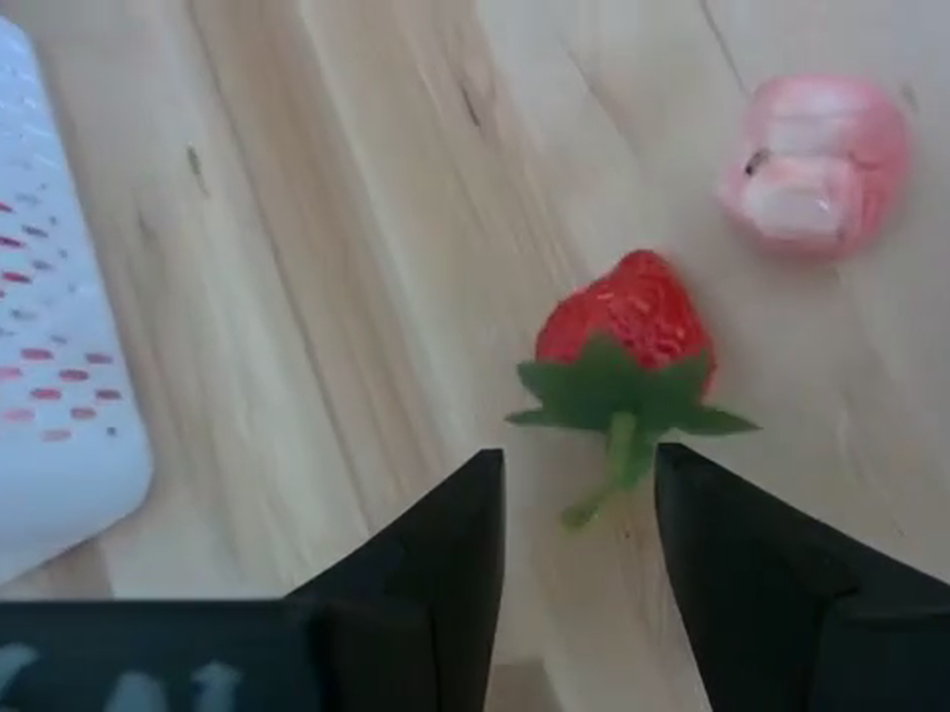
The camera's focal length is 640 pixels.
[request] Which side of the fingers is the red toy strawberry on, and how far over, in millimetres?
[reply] 11 mm to the right, more or less.
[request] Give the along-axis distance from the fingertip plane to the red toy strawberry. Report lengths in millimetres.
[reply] 16 mm from the fingertips.
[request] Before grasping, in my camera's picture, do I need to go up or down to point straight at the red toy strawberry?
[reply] Up, in the image.
